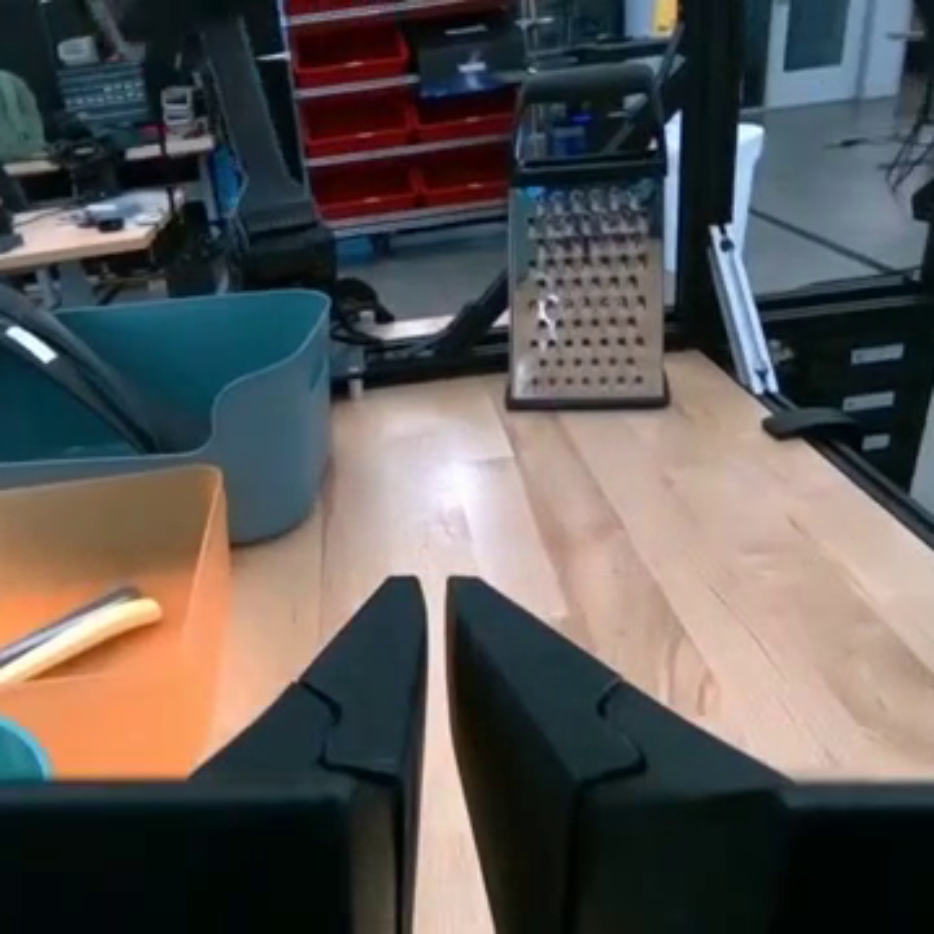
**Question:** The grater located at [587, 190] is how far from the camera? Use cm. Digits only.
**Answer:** 63.5

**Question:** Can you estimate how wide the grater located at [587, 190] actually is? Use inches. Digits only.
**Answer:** 4.5

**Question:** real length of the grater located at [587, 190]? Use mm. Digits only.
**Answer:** 253

